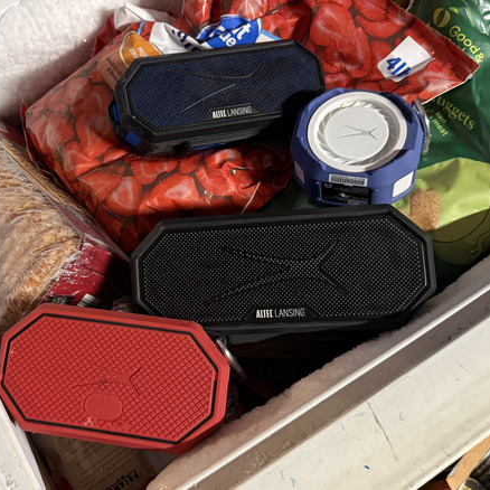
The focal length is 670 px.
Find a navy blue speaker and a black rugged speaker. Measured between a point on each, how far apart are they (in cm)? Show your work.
Navy blue speaker: at (213, 96), depth: about 54.1 cm
Black rugged speaker: at (286, 270), depth: about 49.8 cm
Offset in the image plane: about 14.7 cm
Depth offset = 54.1 - 49.8 = 4.3 cm
Total distance = sqrt(offset in the image plane^2 + depth offset^2) = sqrt(14.7^2 + 4.3^2) = 15.3 cm
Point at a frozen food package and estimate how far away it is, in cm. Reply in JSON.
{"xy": [9, 228], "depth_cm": 54.5}
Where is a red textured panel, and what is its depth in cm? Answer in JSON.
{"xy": [112, 378], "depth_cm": 47.5}
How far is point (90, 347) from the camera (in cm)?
48.0
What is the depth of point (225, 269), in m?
0.504
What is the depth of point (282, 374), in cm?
57.2
